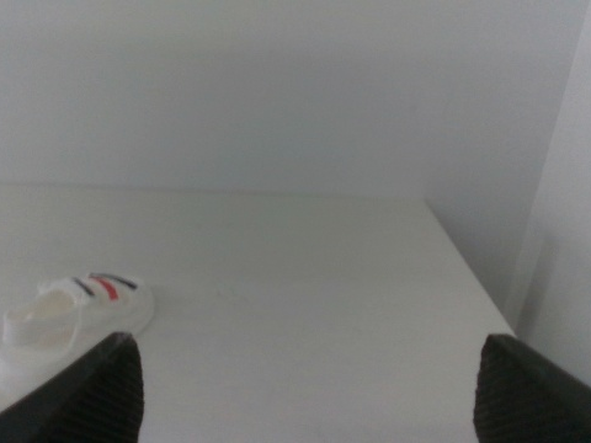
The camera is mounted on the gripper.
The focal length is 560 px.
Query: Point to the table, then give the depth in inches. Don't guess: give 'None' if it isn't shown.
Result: (309, 271), 20 in
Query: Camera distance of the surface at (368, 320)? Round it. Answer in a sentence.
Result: From the lens, the surface at (368, 320) is about 17 in away.
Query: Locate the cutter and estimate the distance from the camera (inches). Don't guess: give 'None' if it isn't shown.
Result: None
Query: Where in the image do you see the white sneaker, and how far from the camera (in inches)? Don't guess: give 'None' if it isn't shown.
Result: (68, 327), 15 in
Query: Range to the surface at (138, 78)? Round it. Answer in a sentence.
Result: The picture puts the surface at (138, 78) at a depth of 24 in.
